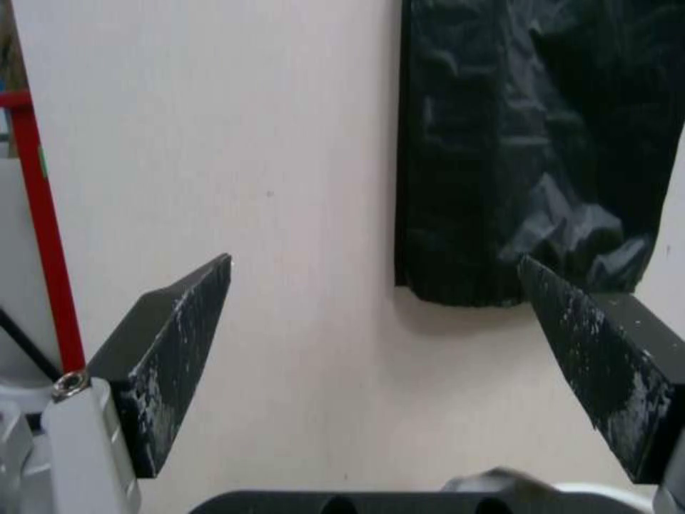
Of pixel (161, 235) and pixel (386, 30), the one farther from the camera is pixel (161, 235).
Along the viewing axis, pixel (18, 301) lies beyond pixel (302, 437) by eighteen centimetres.
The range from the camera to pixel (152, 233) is forty-four centimetres.
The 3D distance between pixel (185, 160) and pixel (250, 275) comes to thirteen centimetres.
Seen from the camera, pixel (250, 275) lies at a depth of forty-four centimetres.
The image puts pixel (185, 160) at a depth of forty-one centimetres.
